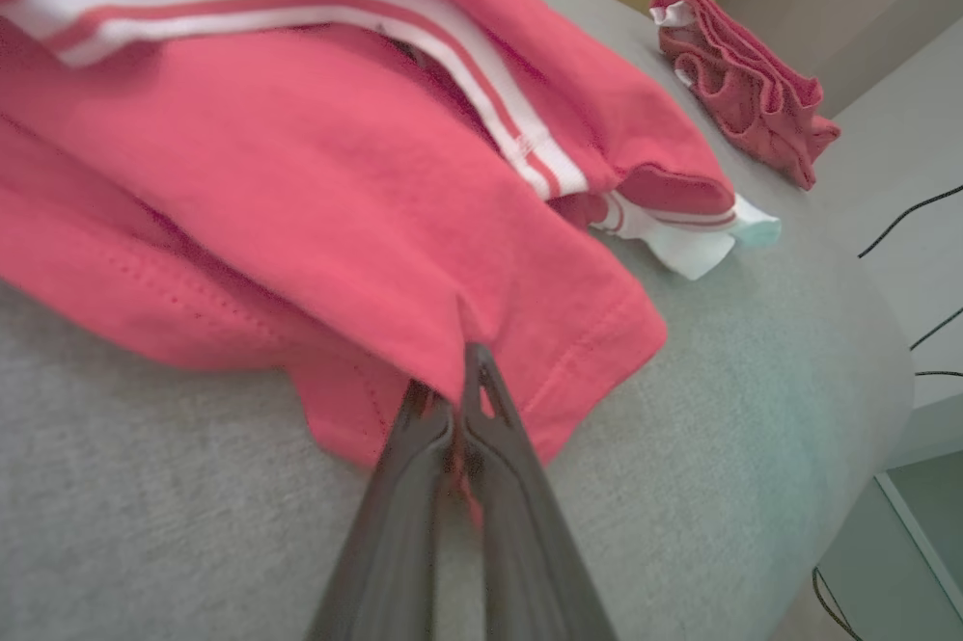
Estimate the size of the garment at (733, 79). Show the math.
Real size ≈ 17.3 cm
Opposite edges: (653, 17), (823, 149)
Size in the image = sqrt((823 - 653)^2 + (149 - 17)^2) = 215 px
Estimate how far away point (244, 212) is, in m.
0.088
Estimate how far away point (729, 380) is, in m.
0.210
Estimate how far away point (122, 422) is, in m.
0.089
